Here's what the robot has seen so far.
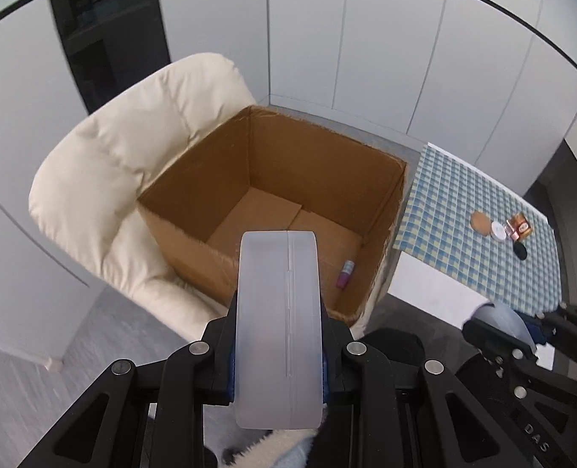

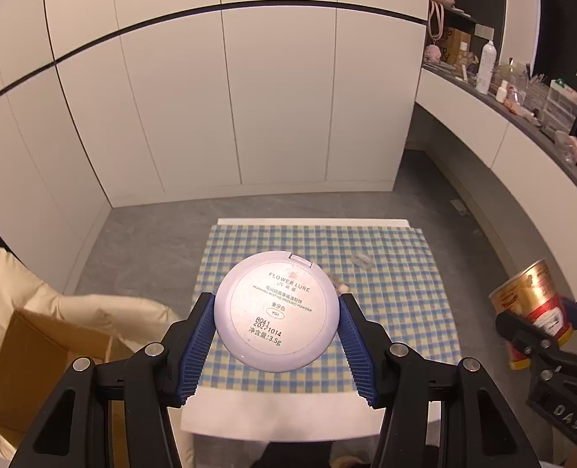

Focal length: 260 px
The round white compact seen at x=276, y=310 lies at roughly 10.7 centimetres from the camera.
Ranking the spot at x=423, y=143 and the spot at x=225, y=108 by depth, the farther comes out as the spot at x=423, y=143.
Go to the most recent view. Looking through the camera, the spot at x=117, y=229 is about 130.0 centimetres away.
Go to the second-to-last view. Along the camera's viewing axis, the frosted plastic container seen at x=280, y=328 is 7.8 centimetres out.
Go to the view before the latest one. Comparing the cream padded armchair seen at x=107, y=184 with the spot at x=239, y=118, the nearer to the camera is the cream padded armchair seen at x=107, y=184.
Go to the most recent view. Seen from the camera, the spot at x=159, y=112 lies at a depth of 104.2 centimetres.
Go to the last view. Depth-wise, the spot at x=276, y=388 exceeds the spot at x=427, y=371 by 35.5 centimetres.
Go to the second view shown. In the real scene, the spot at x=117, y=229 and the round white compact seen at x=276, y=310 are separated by 155.6 centimetres, point to point.
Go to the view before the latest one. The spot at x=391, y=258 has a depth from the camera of 52.5 centimetres.
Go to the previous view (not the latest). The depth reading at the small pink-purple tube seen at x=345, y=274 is 47.6 centimetres.
